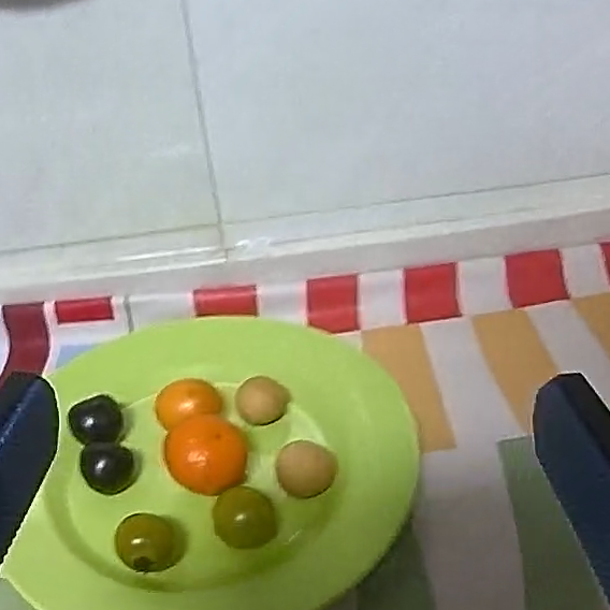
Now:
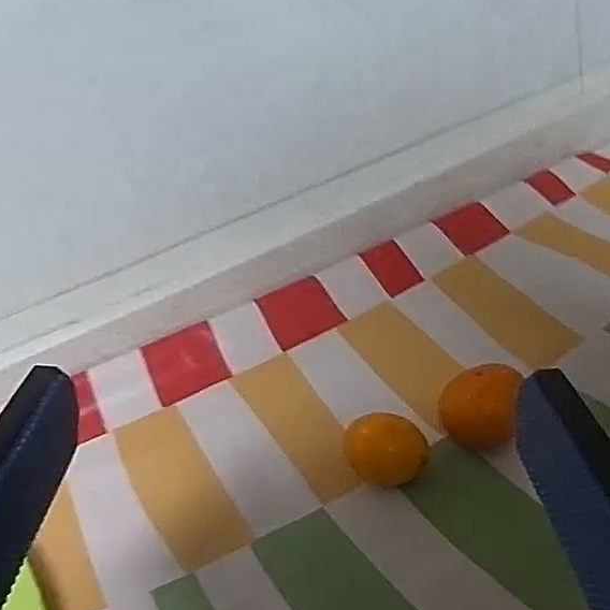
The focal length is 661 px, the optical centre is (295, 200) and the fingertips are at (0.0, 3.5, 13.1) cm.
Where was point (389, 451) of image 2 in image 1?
out of view
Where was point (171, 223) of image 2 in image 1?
[556, 162]
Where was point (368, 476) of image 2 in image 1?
out of view
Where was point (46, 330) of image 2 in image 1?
[430, 220]
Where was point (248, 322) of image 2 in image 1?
[590, 259]
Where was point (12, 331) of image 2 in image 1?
[401, 214]
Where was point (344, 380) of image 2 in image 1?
out of view
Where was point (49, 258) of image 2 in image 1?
[455, 164]
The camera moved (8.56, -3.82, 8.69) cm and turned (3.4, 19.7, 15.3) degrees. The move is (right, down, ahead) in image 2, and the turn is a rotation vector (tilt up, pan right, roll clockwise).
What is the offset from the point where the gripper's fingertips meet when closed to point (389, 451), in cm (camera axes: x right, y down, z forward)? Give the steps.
In image 1: out of view, so can't triangulate
Depth ≈ 26.2 cm
Right of the camera ≈ 4.0 cm
Down from the camera ≈ 10.6 cm
From the fingertips = (right, down, depth) − fingertips = (4.0, 10.6, 26.2) − (0.0, 3.5, 13.1) = (4.0, 7.1, 13.1) cm
Between the fingers? no
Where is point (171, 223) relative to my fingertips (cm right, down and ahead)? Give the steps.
In image 1: (556, 162)
Lens distortion: too large to triangulate
Depth ≈ 37.3 cm
Right of the camera = (x − centre x) × depth ÷ focal length = (171 − 295) × 37.3 ÷ 661 = -7.0 cm
Down from the camera = (y − centre y) × depth ÷ focal length = (223 − 200) × 37.3 ÷ 661 = 1.3 cm
From the fingertips = (right, down, depth) − fingertips = (-7.0, 1.3, 37.3) − (0.0, 3.5, 13.1) = (-7.0, -2.2, 24.2) cm
Between the fingers? no
